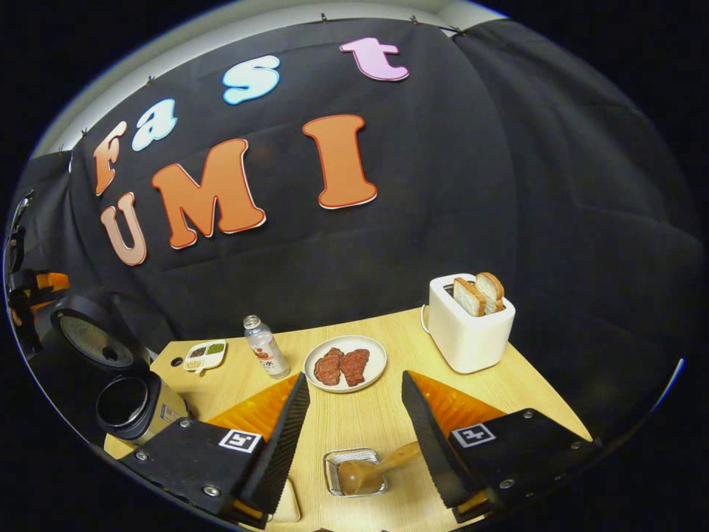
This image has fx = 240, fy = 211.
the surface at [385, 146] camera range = 56 cm
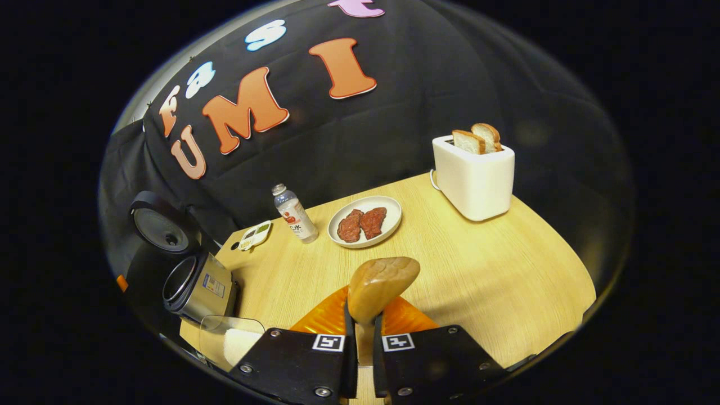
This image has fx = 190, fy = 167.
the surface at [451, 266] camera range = 26 cm
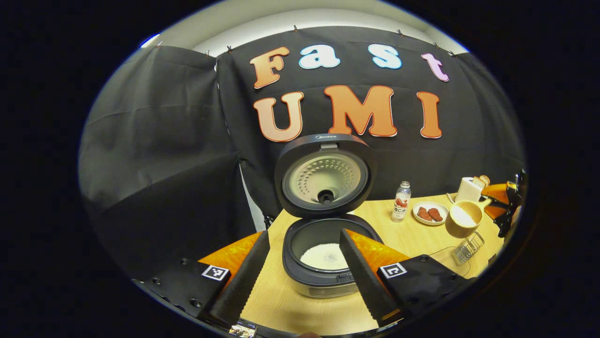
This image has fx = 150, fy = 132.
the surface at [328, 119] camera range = 71 cm
